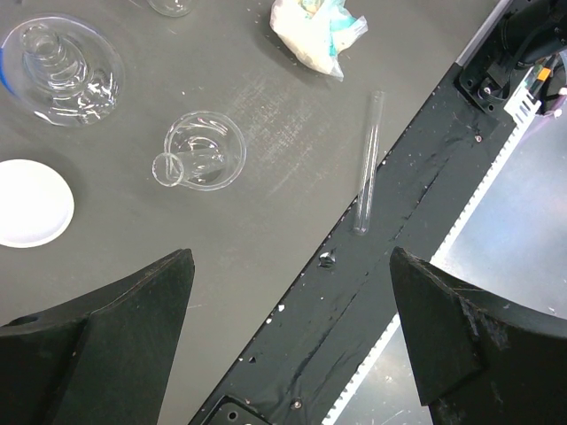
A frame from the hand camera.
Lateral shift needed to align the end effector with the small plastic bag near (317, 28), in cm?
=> 2.3 to the right
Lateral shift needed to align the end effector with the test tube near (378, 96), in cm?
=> 9.3 to the right
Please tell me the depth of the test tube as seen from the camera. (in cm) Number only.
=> 36.7
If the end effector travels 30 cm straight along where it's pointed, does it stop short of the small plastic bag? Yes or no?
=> no
